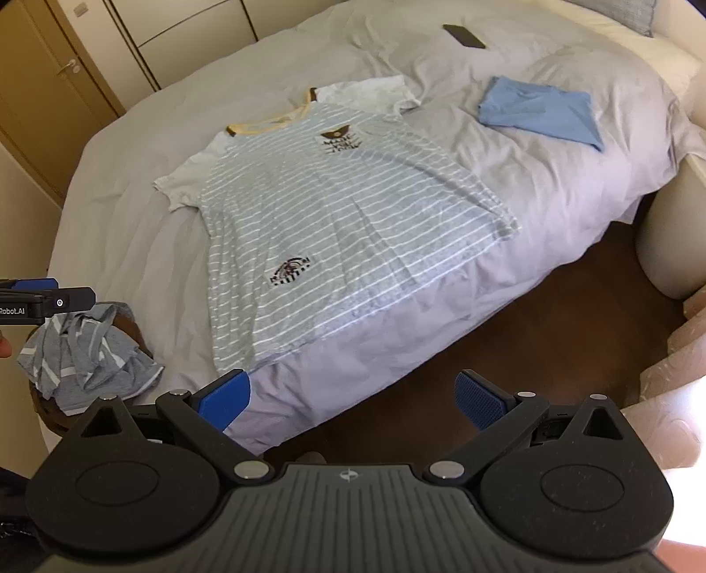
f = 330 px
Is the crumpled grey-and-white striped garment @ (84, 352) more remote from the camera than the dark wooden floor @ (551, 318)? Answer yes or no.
No
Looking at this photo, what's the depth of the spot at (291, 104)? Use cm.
77.9 cm
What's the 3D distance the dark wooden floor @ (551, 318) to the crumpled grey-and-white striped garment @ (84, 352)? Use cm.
118.8 cm
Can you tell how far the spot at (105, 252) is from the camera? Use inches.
24.7 in
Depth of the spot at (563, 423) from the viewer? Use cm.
7.4 cm
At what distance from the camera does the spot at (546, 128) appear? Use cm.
53.8 cm
